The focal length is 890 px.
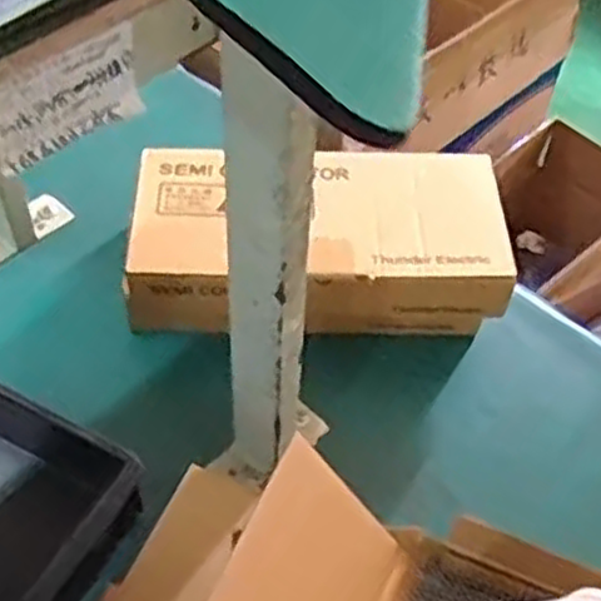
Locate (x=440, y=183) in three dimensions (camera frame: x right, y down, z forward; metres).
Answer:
(0.129, -0.108, 0.824)

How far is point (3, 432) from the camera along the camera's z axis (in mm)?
771

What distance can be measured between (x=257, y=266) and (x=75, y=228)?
422 mm

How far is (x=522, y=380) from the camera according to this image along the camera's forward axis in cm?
83.2

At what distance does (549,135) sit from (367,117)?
4.899 feet

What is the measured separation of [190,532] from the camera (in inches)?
26.27

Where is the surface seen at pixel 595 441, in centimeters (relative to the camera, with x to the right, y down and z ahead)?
(26.8, 12.8, 80.1)

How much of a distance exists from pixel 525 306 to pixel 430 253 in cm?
14.9

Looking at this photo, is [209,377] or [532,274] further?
[532,274]

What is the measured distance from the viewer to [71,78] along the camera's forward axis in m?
0.41

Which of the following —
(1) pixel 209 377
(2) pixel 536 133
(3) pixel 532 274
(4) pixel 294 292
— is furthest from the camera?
(3) pixel 532 274

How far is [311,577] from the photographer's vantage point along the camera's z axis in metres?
0.60

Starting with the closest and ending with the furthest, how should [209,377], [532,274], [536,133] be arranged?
1. [209,377]
2. [536,133]
3. [532,274]

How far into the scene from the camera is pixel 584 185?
68.12 inches

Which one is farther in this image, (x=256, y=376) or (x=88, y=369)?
(x=88, y=369)

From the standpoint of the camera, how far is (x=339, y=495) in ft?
2.07

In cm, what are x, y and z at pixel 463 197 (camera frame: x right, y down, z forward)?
(15.0, -9.5, 81.9)

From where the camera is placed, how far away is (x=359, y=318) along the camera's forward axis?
2.605 ft

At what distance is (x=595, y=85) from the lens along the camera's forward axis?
233.8cm

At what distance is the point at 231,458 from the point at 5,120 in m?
0.42

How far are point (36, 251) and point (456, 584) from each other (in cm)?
52.4

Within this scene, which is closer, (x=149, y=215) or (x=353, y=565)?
(x=353, y=565)

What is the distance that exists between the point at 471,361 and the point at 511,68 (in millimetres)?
815
